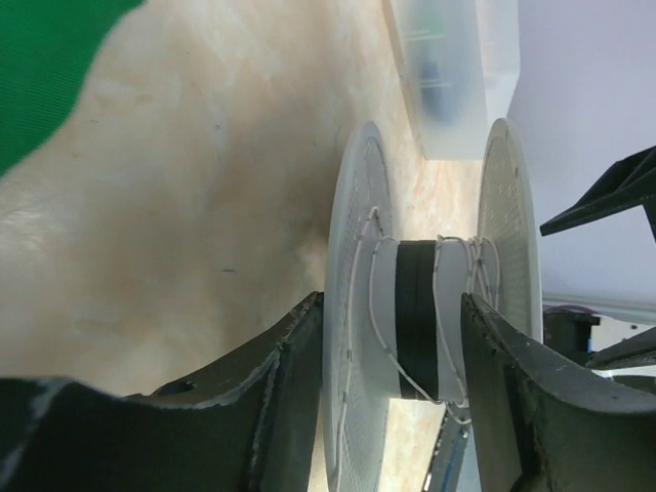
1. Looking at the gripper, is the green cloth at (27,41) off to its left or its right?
Left.
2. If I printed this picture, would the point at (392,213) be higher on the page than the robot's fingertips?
Yes.
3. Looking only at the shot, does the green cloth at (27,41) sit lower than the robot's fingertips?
No.
